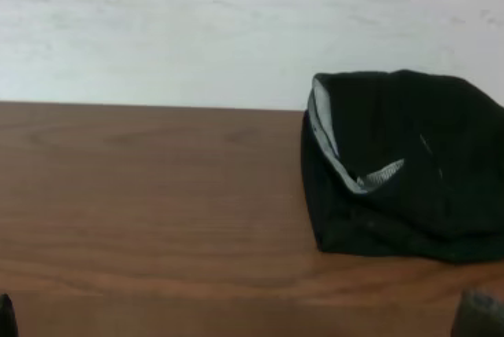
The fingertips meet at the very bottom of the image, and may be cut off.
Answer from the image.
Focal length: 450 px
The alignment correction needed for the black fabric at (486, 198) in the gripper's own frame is 0.226 m right and 0.118 m down.
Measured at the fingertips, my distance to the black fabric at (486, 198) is 0.377 m.
